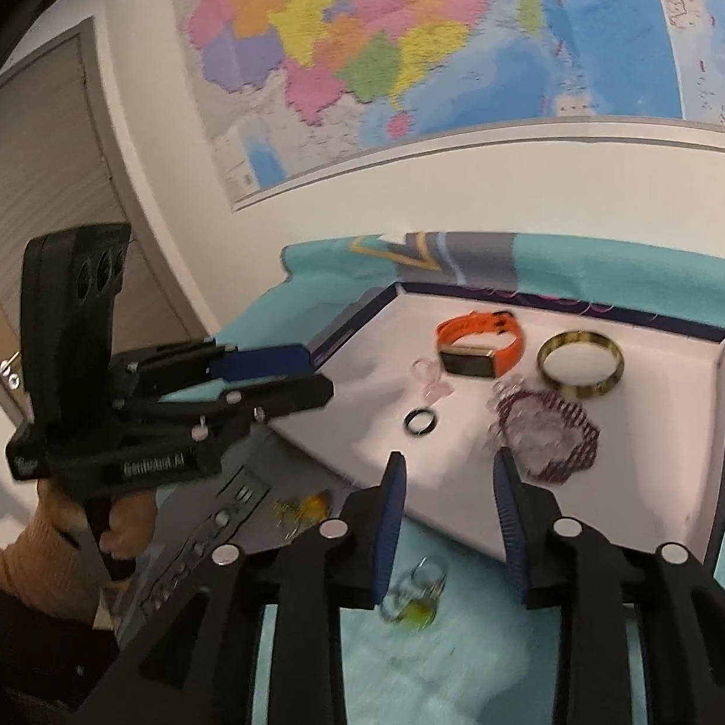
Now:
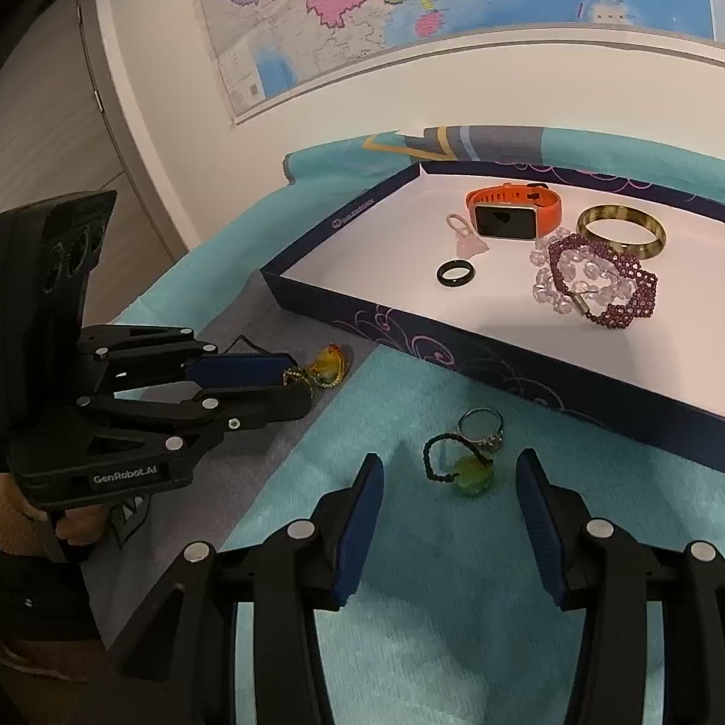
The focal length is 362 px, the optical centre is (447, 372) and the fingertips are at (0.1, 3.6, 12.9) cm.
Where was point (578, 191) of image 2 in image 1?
[543, 315]
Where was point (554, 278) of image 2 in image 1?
[503, 432]
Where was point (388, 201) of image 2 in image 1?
[367, 328]
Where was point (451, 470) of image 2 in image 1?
[401, 611]
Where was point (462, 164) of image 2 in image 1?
[435, 285]
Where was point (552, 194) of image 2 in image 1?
[515, 325]
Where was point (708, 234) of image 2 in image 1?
[674, 349]
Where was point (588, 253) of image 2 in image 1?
[538, 404]
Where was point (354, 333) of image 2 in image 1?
[336, 476]
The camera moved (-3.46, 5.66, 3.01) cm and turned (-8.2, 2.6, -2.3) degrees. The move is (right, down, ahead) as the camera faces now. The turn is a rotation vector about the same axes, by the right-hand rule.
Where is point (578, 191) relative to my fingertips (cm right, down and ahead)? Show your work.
In image 1: (543, 315)
Lens distortion: too large to triangulate
Estimated depth ≈ 23.5 cm
Right of the camera ≈ 9.9 cm
Down from the camera ≈ -13.6 cm
Offset = (right, down, depth) - fingertips = (9.9, -13.6, 23.5) - (0.1, 3.6, 12.9) = (9.8, -17.2, 10.6) cm
Would the fingertips close on that exact spot? no
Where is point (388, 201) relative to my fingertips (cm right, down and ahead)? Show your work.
In image 1: (367, 328)
Lens distortion: too large to triangulate
Estimated depth ≈ 28.2 cm
Right of the camera ≈ -5.0 cm
Down from the camera ≈ -14.6 cm
Offset = (right, down, depth) - fingertips = (-5.0, -14.6, 28.2) - (0.1, 3.6, 12.9) = (-5.1, -18.2, 15.3) cm
Would the fingertips close on that exact spot? no
